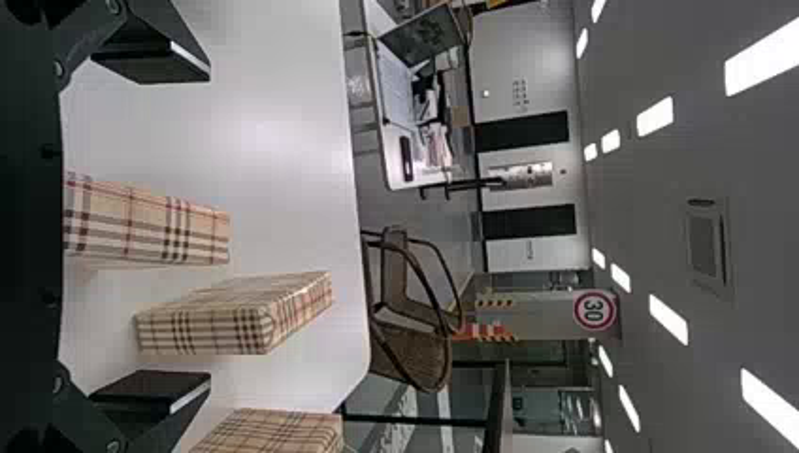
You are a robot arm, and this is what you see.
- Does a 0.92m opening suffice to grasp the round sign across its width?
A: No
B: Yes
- B
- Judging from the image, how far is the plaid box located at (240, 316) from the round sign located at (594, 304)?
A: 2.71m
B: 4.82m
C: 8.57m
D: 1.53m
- B
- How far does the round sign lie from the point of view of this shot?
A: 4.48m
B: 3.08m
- A
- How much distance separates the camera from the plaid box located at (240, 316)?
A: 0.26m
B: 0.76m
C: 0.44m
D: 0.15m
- A
